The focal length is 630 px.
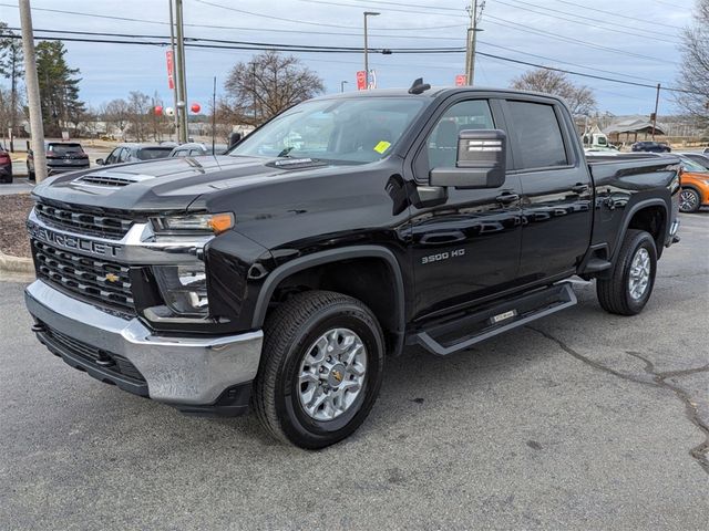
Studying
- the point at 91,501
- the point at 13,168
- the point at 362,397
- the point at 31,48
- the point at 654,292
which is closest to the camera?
the point at 91,501

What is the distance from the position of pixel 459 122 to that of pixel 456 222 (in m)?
0.75

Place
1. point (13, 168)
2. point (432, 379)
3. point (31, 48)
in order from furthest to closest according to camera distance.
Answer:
point (13, 168) → point (31, 48) → point (432, 379)

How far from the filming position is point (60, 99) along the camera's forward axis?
7931 cm

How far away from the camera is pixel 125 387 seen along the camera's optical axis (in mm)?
3025

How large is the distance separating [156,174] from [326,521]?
1946 millimetres

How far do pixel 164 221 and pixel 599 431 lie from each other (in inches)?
106

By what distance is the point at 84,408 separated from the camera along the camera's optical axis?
390 cm

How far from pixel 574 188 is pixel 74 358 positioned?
3.73 metres

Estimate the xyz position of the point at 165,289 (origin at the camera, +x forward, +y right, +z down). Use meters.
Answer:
(2.87, -0.86, 0.11)

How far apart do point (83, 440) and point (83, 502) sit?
652 mm

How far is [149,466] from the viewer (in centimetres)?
325

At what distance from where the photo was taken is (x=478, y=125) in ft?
14.2

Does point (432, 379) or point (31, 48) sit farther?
point (31, 48)

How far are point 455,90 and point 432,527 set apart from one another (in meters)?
2.70

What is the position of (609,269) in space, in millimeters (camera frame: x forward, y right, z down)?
(5699, 2315, 35)

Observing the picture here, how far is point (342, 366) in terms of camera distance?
343 centimetres

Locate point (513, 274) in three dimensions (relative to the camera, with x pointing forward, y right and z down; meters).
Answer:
(4.44, 1.12, 0.07)

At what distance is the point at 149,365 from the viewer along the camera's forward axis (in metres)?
2.88

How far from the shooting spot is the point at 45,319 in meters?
3.41

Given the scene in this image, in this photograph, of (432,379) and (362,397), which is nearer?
(362,397)

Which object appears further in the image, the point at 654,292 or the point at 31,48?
the point at 31,48

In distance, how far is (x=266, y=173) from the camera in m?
3.41
